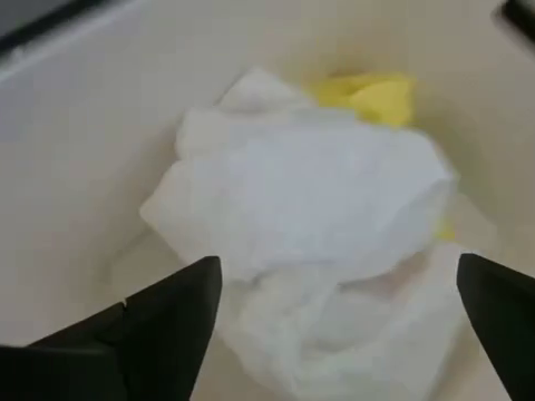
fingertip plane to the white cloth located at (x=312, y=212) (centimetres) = 10
